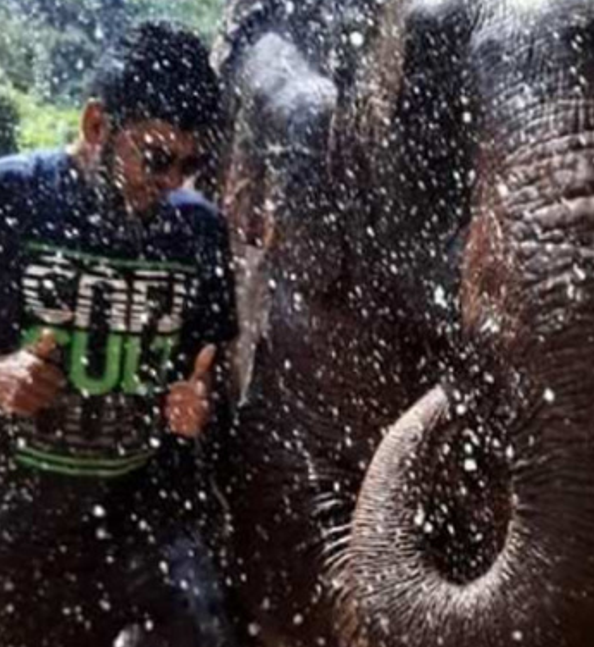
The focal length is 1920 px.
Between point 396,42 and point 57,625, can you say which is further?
point 396,42

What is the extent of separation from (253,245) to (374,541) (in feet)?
3.38

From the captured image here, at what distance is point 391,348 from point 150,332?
2.81 feet

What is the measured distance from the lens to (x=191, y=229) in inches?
125

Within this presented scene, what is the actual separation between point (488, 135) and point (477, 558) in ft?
2.45

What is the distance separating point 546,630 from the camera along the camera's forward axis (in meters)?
2.92

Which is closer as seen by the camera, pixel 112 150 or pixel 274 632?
pixel 112 150

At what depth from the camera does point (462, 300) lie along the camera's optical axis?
134 inches

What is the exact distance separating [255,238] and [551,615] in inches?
59.8

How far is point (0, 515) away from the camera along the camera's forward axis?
3.17 meters

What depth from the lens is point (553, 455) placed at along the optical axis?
2.92 meters

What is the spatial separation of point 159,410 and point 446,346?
67 cm

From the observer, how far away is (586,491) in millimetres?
2869

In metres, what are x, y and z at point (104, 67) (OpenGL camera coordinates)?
(-0.31, 0.41, -3.15)

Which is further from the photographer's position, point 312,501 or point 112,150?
point 312,501

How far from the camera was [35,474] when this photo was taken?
10.3 feet

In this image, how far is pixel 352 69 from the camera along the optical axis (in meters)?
4.02

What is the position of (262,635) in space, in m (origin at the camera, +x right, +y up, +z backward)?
(-0.07, -0.61, -3.72)

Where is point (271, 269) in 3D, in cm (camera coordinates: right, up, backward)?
(-5, 11, -408)

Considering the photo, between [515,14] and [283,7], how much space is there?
3.68 feet

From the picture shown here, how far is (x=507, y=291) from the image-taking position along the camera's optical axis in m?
3.14
